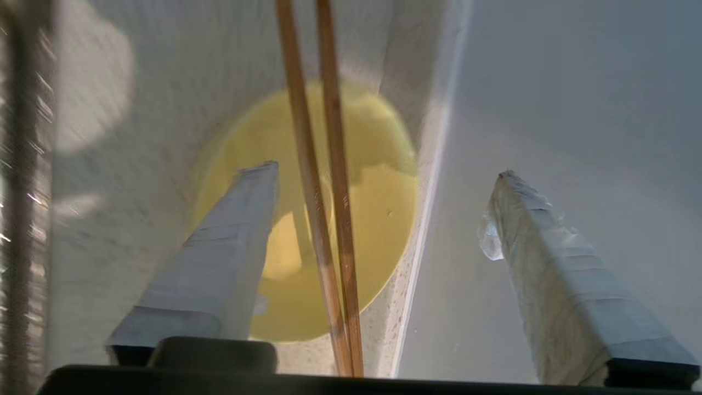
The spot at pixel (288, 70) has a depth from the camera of 196 mm.
